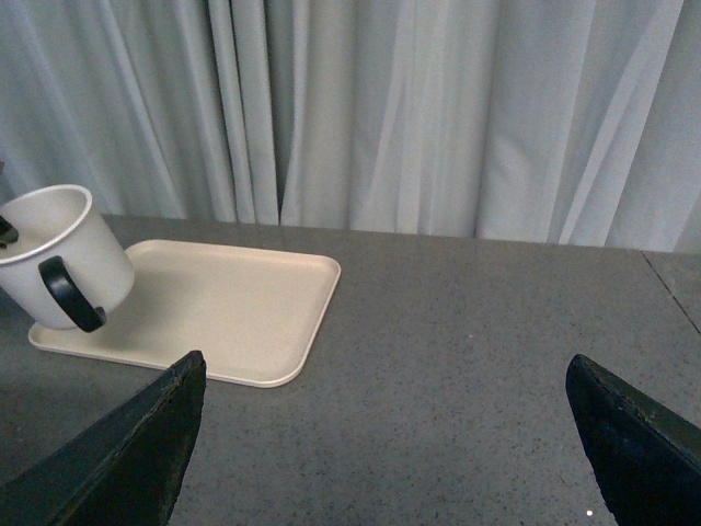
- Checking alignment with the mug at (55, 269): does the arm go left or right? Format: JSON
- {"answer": "left"}
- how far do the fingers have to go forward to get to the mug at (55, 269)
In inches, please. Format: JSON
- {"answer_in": 8.0}
